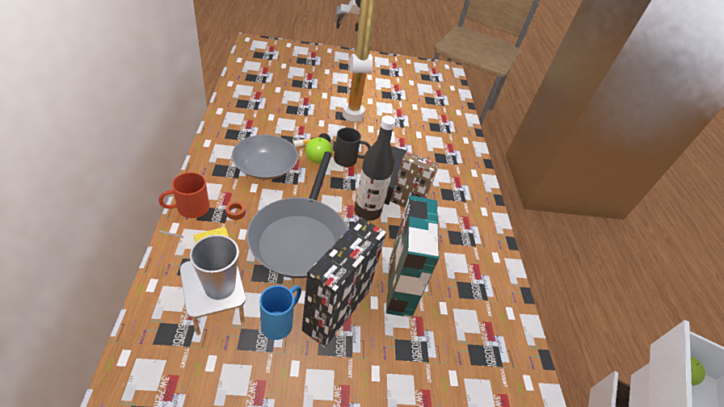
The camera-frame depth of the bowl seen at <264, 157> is 1.27 metres.
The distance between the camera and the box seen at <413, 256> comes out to 0.83 metres.
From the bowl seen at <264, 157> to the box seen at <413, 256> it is 0.63 metres.
